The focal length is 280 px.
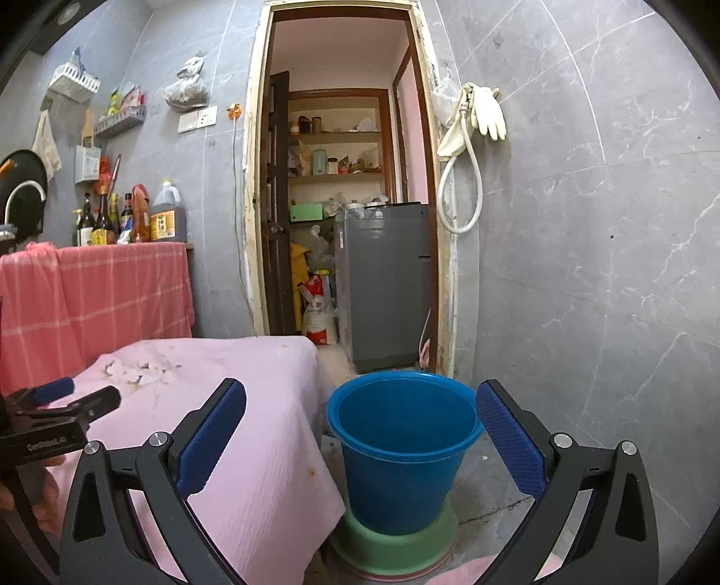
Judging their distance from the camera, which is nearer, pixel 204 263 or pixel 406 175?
pixel 204 263

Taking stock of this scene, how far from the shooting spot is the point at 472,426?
1.306 feet

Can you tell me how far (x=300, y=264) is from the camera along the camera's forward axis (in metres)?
1.842

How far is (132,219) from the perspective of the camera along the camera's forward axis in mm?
694

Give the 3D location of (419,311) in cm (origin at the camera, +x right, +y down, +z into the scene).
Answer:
(32.0, 5.9, 140.4)

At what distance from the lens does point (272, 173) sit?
1.604 m

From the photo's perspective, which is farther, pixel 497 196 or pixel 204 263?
pixel 204 263

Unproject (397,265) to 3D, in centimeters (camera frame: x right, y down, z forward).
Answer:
(19.9, -17.0, 134.6)

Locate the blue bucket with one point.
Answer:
[401, 450]

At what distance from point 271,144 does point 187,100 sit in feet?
3.045

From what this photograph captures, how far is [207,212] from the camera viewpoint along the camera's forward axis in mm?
856

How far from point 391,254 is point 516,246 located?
68.3 cm

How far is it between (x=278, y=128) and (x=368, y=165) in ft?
2.764

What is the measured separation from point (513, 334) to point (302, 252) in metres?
1.429

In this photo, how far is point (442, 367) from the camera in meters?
1.081

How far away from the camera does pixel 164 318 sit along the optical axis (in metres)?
0.670

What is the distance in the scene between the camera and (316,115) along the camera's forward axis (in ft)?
6.578

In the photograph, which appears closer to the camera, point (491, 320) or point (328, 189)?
point (491, 320)
